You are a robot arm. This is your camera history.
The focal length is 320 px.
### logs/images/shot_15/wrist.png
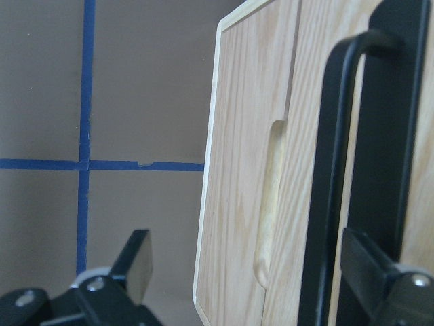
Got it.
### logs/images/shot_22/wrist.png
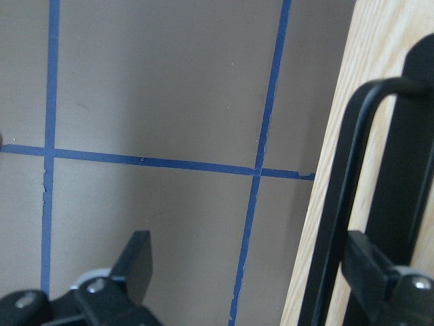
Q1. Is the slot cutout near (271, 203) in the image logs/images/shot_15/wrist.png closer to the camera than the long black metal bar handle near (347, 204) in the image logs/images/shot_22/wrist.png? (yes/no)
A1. no

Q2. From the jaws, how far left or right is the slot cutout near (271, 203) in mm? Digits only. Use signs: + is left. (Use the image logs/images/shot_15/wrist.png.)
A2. -23

